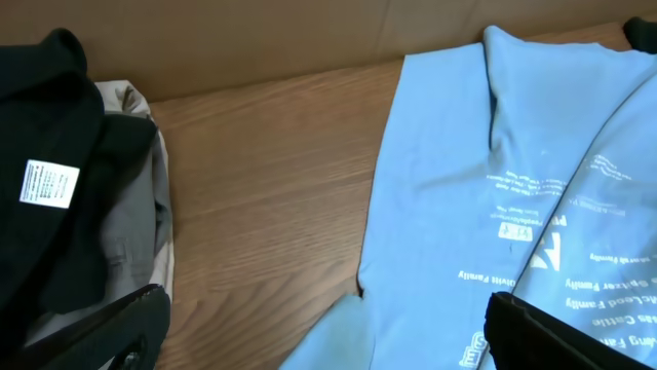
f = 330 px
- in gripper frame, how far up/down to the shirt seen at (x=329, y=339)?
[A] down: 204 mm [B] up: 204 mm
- [A]
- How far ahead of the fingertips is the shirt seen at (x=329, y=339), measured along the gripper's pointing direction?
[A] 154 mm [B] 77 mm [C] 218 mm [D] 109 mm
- [A]
